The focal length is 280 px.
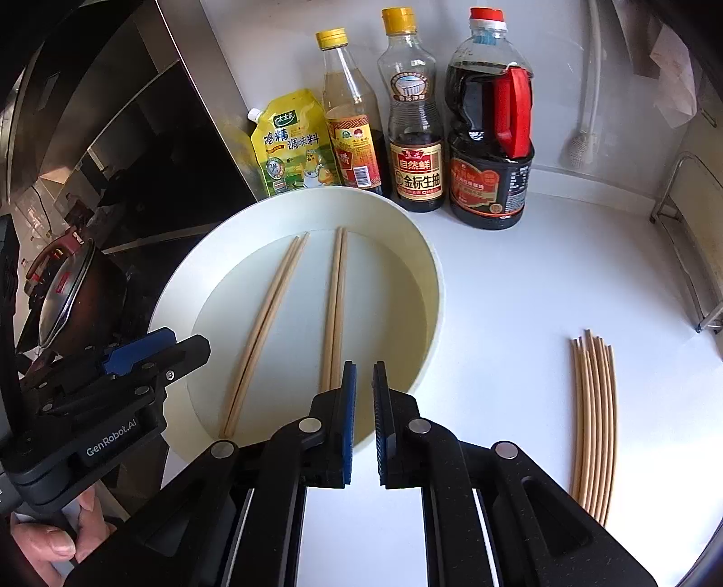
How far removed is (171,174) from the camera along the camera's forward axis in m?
0.335

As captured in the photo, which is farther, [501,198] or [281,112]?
[281,112]

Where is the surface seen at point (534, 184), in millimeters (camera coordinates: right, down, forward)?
(249, -179, 318)

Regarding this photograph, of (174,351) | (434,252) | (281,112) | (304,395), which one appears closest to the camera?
(174,351)

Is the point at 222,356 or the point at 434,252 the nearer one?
the point at 434,252

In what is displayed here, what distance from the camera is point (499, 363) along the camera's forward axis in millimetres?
223

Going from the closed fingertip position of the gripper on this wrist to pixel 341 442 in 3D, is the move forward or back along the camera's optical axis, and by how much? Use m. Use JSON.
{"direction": "back", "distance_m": 0.056}

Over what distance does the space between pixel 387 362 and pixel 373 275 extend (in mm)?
90

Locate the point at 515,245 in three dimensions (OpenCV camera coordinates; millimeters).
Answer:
(179, -73, 286)

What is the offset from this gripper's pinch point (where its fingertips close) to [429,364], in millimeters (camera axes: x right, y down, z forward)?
(37, -3, 27)

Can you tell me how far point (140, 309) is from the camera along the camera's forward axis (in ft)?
1.027

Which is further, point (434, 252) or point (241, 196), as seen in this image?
point (241, 196)

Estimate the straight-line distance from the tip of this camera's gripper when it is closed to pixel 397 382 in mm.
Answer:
87

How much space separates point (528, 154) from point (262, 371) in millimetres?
344

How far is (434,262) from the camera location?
19.3cm

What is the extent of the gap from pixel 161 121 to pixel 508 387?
528 mm

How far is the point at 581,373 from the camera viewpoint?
19.3 centimetres

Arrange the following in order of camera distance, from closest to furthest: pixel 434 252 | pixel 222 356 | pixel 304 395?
pixel 434 252 < pixel 304 395 < pixel 222 356

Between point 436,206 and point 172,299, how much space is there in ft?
1.122

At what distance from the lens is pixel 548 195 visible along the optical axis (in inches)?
12.63

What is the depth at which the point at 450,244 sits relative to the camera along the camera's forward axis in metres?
0.306

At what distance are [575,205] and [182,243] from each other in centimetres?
68.3

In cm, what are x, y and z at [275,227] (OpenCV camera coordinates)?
(-10.7, -9.7, 31.7)

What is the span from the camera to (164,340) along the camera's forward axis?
156mm

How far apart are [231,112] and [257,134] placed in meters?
0.058

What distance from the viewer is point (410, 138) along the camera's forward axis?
26.0 centimetres

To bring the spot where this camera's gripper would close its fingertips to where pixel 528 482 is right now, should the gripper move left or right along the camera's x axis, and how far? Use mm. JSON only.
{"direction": "right", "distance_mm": 41}
